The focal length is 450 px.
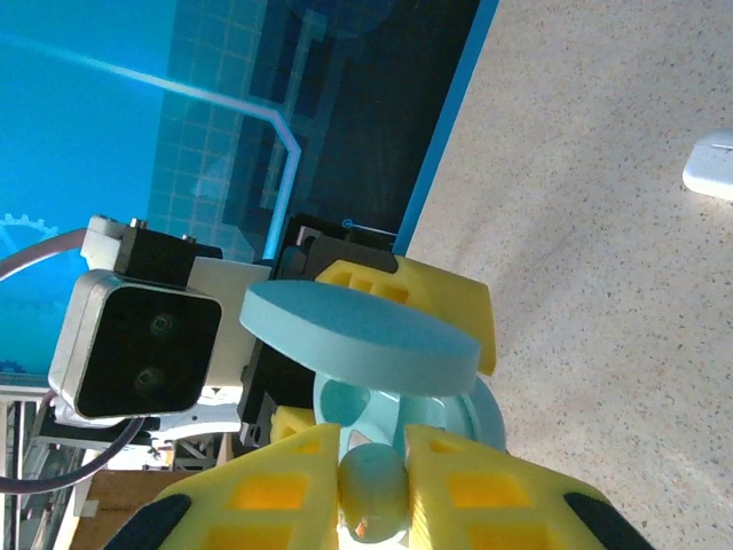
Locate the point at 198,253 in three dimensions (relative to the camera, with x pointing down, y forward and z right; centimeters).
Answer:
(-1.0, 16.5, -6.3)

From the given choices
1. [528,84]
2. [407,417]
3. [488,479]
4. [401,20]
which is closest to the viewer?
[488,479]

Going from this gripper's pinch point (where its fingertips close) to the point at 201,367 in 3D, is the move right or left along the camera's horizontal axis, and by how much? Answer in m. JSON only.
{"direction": "left", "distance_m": 0.058}

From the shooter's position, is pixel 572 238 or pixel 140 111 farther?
pixel 140 111

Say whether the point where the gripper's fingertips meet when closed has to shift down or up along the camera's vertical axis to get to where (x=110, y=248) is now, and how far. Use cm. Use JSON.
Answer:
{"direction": "up", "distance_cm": 4.5}

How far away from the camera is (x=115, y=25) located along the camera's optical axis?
57.6 cm

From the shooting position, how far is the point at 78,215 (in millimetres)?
661

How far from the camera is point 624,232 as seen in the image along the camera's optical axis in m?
0.38

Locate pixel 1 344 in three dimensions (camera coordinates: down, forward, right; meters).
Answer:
(0.103, 0.709, -0.586)

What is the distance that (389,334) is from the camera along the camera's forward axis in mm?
85

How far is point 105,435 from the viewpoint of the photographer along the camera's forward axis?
0.42 m

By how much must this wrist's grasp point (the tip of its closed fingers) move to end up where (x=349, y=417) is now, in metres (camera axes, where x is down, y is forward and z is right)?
(0.004, 0.031, -0.006)

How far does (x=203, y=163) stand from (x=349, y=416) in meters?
0.65

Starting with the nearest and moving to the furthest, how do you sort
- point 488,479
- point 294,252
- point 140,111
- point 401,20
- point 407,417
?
point 488,479 → point 407,417 → point 294,252 → point 140,111 → point 401,20

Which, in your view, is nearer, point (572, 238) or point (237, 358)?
point (237, 358)

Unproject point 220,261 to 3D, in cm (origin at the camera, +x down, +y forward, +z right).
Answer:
(-0.7, 17.1, -5.6)

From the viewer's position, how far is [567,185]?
44.9cm

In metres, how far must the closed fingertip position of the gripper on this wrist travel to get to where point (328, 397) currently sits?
0.04

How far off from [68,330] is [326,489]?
11.1cm

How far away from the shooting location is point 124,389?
0.14 metres

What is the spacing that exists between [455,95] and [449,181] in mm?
150

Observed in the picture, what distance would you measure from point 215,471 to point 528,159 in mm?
513

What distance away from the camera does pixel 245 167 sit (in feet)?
2.30

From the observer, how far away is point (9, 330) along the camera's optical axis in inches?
27.67

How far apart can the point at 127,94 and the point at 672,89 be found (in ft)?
2.10

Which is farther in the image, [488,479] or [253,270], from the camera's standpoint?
[253,270]

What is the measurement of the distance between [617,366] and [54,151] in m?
0.73
